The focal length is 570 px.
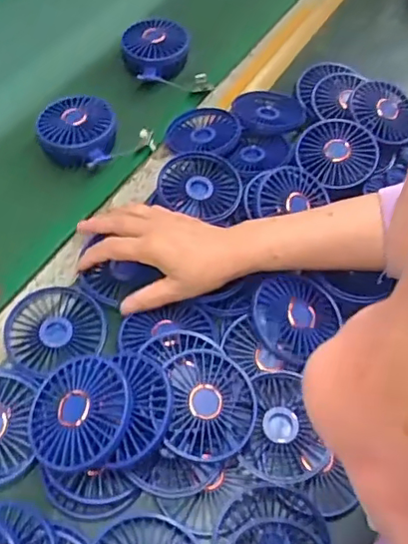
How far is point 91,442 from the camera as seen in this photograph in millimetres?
432

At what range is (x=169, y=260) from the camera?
508mm

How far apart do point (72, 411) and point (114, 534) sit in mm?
94

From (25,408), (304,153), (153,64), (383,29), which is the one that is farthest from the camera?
(383,29)

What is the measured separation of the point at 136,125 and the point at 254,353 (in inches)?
14.73

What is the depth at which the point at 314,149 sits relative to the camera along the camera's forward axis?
613 millimetres

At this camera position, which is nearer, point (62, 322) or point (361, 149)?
point (62, 322)

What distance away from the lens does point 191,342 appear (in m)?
0.51

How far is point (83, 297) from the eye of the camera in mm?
541

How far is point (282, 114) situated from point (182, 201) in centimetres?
18.5

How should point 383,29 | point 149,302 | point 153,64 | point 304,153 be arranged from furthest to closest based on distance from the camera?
point 383,29 > point 153,64 > point 304,153 > point 149,302

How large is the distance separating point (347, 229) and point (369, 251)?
0.093ft

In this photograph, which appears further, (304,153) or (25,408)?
(304,153)

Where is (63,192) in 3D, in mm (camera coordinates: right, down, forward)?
(-171, -97, 690)

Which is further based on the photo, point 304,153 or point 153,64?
point 153,64

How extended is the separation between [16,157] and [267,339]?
39.0cm

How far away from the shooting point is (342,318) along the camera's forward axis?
0.52m

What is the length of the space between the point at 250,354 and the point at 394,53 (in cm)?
49.9

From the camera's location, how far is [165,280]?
516 mm

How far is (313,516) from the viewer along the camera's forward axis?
0.46 m

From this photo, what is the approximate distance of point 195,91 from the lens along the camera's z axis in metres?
0.71

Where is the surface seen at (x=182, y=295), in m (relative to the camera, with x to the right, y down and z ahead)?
(-0.020, 0.021, 0.520)

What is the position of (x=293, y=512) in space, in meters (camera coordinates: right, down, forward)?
(0.070, 0.188, 0.461)
